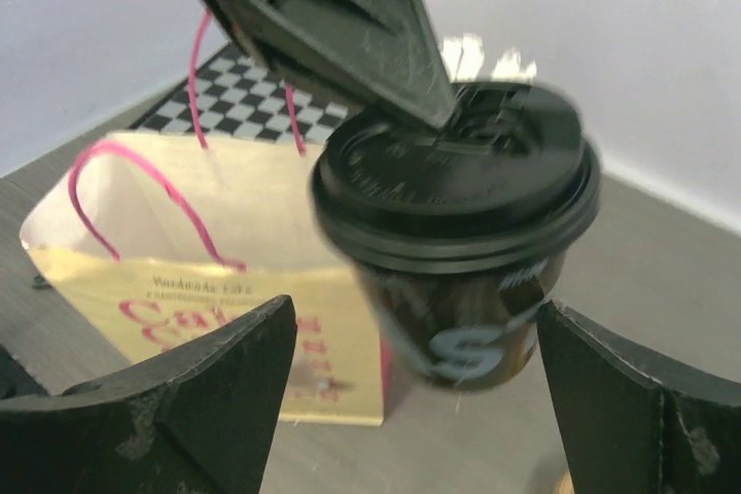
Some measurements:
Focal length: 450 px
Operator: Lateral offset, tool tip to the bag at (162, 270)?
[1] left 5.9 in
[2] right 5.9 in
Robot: 1
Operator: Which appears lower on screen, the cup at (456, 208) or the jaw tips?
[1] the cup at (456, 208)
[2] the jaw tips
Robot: 2
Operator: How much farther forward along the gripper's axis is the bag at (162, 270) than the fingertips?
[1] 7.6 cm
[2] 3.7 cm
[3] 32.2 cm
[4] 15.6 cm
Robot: 1
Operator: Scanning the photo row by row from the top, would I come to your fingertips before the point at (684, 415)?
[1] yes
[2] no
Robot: 1
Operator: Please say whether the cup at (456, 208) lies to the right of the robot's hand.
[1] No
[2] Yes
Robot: 2
